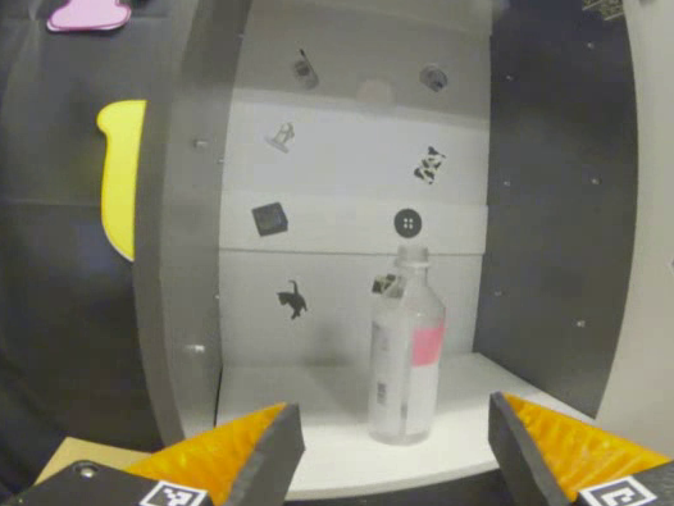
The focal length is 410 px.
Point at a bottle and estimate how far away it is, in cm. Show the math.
Location: (405, 346)
Opposite edges: (372, 341), (441, 347)
Apparent span = sqrt((441 - 372)^2 + (347 - 341)^2) = 69 px
Actual span ≈ 5.8 cm
Distance = focal length * actual span / apparent span = 410 * 5.8 / 69 = 34.5 cm
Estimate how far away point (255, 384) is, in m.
0.415
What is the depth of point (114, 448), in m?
0.516
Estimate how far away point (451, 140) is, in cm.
56.5
